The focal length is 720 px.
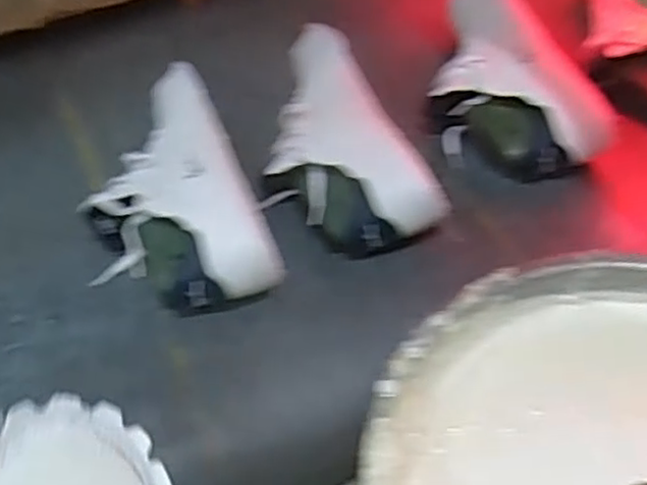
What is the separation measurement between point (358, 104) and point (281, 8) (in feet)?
1.34

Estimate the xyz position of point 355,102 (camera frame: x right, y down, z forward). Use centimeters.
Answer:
(3.0, -13.3, 68.5)

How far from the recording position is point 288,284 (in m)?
0.67

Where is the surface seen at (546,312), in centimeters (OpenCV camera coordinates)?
(15.5, 4.8, 50.1)

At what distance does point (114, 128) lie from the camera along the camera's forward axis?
2.761ft

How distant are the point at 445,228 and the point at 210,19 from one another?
0.52 meters

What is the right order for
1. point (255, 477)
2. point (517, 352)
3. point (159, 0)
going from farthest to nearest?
point (159, 0) → point (255, 477) → point (517, 352)

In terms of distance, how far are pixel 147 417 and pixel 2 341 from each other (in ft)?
0.55

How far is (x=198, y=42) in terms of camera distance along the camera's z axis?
997mm

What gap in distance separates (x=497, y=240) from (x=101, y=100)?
0.52 m

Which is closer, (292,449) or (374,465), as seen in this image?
(374,465)

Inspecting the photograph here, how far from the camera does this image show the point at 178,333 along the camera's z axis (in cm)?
63.8

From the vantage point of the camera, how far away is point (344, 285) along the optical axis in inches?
26.25

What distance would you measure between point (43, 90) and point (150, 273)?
0.38 metres

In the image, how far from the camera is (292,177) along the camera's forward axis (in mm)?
713

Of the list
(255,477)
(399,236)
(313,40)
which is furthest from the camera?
(313,40)

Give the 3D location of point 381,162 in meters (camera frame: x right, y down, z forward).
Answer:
(0.052, -0.072, 0.650)

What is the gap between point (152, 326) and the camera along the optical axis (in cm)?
64.3

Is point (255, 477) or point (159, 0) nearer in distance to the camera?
point (255, 477)

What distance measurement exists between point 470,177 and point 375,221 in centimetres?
14.4

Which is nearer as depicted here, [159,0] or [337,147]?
[337,147]

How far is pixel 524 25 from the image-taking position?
2.477 feet

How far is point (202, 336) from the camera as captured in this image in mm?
638
